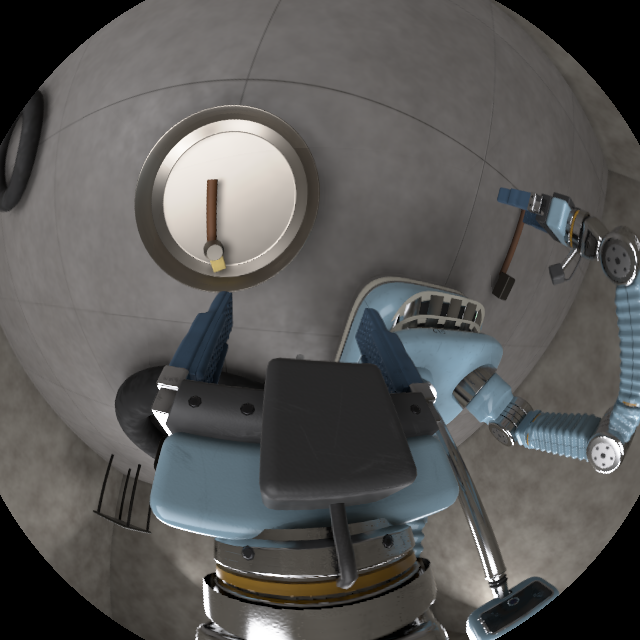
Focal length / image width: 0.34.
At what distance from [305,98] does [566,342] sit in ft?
7.273

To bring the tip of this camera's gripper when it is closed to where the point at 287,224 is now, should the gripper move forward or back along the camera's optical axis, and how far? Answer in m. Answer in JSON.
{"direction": "forward", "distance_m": 0.336}

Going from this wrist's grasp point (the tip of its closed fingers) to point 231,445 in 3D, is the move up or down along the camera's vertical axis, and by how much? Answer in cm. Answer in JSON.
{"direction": "down", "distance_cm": 3.8}

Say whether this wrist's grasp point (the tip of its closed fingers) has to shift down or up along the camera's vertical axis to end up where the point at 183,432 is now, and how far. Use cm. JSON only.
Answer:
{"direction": "down", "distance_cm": 3.7}

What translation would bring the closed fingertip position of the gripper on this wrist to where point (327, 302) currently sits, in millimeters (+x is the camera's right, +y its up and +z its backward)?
(38, 48, -481)

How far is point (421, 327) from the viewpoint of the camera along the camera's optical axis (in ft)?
1.488

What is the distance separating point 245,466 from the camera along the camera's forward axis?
0.047 m

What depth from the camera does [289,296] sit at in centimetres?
61.1

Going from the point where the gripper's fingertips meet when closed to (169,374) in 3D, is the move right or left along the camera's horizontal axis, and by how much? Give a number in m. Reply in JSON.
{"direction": "left", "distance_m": 0.045}

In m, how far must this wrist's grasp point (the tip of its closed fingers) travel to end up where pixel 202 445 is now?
0.117

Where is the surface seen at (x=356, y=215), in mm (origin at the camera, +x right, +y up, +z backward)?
(92, 263, -506)

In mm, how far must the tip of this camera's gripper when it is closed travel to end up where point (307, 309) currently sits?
486

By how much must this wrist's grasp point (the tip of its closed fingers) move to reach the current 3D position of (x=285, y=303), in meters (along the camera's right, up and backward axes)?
(-0.083, 0.044, -0.464)

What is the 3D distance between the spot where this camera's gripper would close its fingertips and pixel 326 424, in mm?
120

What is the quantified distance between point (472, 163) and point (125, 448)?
2.830 meters

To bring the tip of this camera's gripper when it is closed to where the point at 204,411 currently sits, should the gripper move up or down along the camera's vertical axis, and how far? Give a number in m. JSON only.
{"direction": "down", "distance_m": 0.031}

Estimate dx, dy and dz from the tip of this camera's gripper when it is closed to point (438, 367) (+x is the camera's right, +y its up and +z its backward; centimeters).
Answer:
(28.9, -11.3, -29.2)

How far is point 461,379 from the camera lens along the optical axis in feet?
1.650

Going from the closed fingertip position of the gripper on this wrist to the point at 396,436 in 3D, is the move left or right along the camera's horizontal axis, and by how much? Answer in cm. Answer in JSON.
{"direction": "right", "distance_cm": 3.2}

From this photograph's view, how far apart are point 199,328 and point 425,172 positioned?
24.81 inches
